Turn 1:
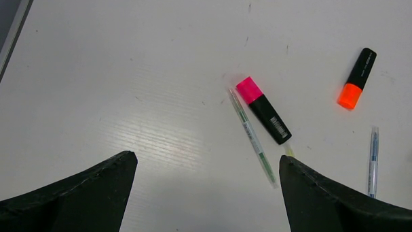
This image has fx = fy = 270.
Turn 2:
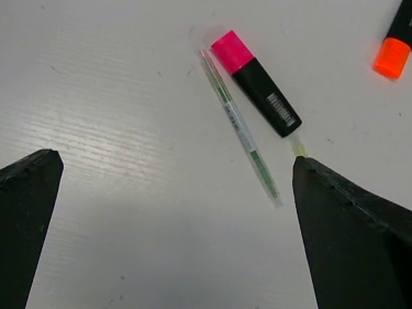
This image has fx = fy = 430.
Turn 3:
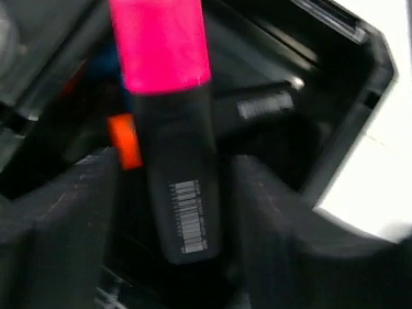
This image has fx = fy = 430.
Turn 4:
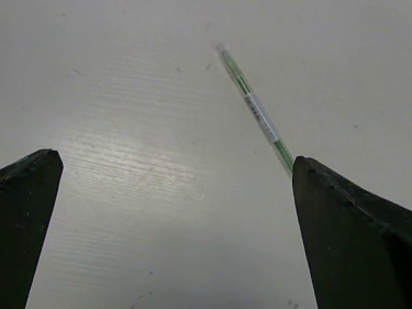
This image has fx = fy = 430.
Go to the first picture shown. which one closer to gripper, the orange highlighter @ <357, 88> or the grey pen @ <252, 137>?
The grey pen, it's closer.
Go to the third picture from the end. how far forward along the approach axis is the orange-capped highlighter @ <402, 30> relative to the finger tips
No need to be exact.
Around 24 cm to go.
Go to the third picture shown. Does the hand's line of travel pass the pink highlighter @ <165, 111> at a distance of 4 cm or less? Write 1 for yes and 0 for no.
1
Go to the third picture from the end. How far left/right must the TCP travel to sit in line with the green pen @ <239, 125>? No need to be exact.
Roughly 5 cm to the right for the green pen @ <239, 125>.
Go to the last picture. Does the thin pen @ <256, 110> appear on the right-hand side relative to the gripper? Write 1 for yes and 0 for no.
1
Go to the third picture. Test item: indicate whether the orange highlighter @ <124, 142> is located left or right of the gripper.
I'd say left.
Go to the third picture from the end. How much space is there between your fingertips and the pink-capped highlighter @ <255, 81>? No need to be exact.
The pink-capped highlighter @ <255, 81> is 24 cm away.
